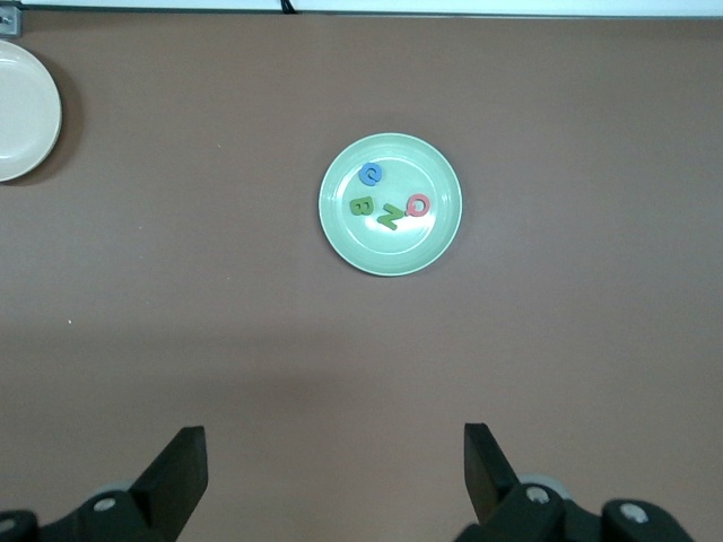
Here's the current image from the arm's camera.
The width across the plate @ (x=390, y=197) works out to 0.198 m.
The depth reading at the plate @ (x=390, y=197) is 0.623 m.
